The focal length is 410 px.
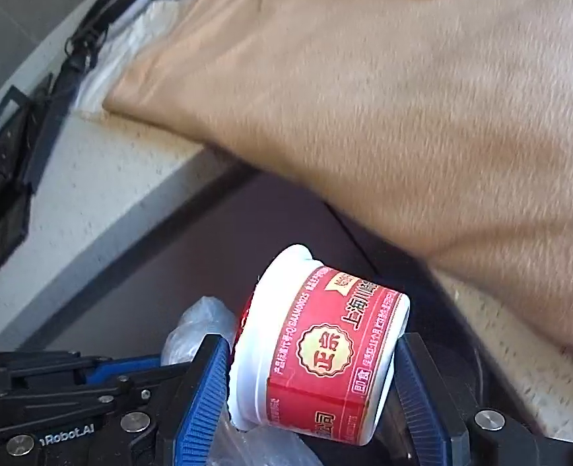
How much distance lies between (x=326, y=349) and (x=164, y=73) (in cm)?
28.0

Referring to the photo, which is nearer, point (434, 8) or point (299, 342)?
point (299, 342)

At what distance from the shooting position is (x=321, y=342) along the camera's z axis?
117 mm

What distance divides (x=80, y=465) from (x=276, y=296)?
76 mm

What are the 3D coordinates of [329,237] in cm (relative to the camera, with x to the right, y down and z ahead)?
(4.7, 0.5, 44.8)

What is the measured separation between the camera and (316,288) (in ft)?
0.416

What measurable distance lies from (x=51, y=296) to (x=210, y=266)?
16.1cm

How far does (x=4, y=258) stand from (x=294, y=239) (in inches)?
12.61

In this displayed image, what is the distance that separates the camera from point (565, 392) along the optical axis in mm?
116

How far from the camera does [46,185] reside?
0.378m

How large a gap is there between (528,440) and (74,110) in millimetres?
505

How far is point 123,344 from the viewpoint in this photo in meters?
0.430

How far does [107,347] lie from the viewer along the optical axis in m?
0.420

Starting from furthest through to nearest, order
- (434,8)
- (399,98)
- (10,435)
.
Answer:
(434,8) → (399,98) → (10,435)

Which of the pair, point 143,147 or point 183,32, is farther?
point 183,32

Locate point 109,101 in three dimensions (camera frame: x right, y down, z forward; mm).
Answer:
(-168, -123, 344)

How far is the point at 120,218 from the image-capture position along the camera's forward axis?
28.6cm

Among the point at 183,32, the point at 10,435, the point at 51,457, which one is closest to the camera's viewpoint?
the point at 51,457

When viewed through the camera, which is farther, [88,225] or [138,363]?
[88,225]

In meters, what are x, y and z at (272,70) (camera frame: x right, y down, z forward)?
(-0.010, -0.104, 0.246)

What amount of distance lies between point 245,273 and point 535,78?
1.132 feet

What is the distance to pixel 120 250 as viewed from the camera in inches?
12.11

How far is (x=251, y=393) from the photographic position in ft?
0.395
